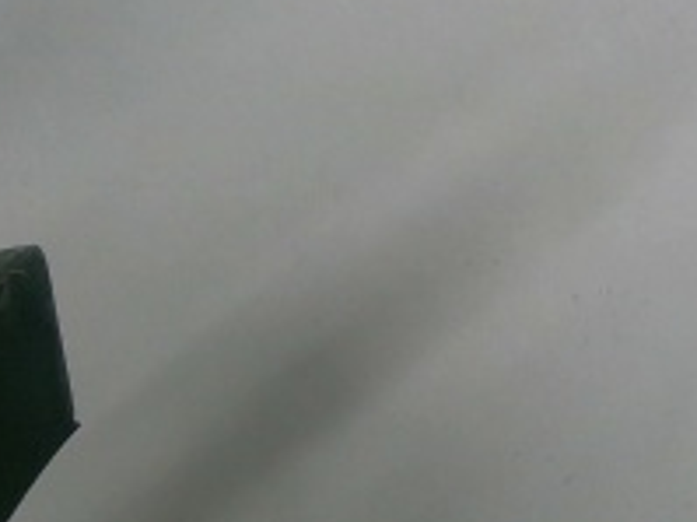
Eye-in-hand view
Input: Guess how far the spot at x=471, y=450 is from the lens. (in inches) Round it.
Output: 6 in.
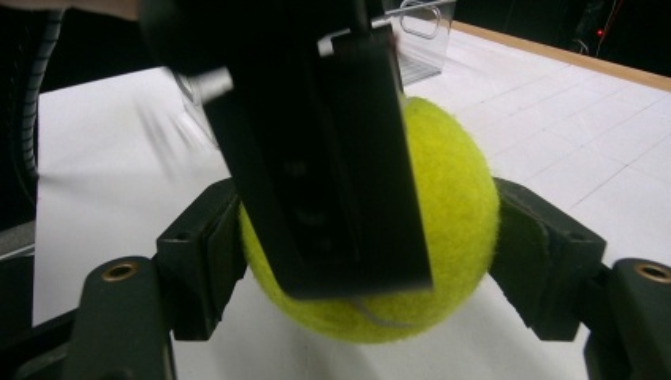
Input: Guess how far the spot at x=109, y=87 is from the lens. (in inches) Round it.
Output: 14 in.
